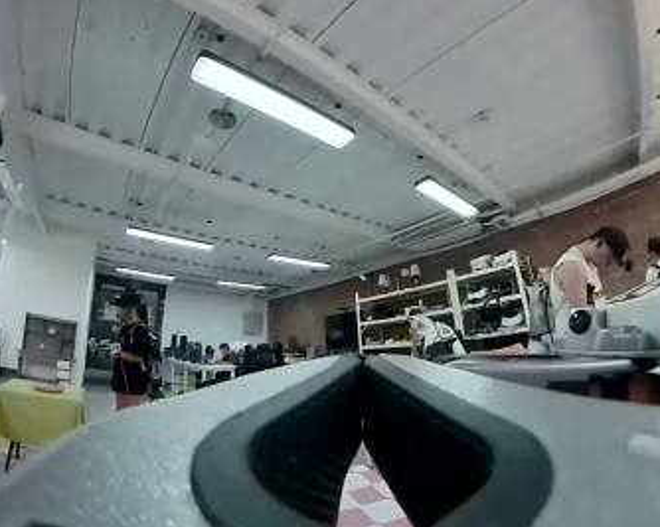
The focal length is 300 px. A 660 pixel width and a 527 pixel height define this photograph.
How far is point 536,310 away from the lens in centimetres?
163.7

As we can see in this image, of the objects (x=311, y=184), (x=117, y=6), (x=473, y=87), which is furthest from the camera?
(x=311, y=184)

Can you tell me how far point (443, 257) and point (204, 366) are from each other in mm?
4460

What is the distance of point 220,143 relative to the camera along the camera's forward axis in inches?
105.72

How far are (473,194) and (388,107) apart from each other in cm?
231.2

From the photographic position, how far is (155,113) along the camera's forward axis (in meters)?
2.230

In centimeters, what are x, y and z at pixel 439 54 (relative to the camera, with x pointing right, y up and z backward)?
(77.4, 149.4, -171.8)

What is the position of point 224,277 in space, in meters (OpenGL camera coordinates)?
(-1.949, -0.282, -5.465)

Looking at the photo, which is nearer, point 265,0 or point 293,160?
point 265,0

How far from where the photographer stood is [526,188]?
3.643 m

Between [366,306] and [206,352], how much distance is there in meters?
3.060

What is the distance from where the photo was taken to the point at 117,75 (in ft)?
5.900

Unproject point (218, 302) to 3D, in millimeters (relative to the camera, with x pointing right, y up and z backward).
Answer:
(-2149, -791, -5711)

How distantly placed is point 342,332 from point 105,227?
173.03 inches

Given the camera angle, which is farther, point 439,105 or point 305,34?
point 439,105

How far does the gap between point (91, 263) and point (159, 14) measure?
16.639ft

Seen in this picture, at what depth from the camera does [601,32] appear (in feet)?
4.173

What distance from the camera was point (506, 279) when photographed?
3.902 metres

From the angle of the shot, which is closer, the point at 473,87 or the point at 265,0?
the point at 265,0

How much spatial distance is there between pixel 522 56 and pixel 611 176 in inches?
115.20

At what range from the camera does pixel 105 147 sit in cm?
247.3

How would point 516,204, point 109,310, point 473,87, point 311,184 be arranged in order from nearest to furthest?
point 473,87
point 311,184
point 516,204
point 109,310

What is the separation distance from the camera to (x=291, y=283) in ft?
18.194
